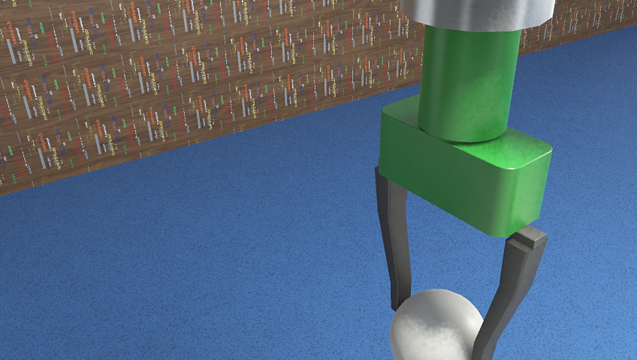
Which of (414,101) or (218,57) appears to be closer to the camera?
(414,101)

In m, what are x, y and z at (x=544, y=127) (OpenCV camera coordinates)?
(1.158, -0.268, 3.182)

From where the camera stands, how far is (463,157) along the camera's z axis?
0.325 m

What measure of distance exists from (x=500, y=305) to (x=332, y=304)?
1.754 m

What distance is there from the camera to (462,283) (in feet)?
7.054

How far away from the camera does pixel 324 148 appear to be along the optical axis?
3.047m

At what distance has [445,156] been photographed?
0.335 meters

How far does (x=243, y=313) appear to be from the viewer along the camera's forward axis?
6.715 feet

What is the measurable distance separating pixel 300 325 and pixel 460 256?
2.215ft

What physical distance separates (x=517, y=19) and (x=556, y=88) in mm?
3611

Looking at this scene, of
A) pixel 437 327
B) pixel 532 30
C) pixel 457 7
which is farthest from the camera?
pixel 532 30

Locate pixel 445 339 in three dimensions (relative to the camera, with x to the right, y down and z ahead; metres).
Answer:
(0.082, 0.102, 0.398)

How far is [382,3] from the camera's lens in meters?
3.351

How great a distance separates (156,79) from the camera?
287.2cm

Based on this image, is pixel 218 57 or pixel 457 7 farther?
pixel 218 57

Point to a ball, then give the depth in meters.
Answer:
(434, 327), 0.401 meters

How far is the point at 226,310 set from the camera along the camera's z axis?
2.064 metres
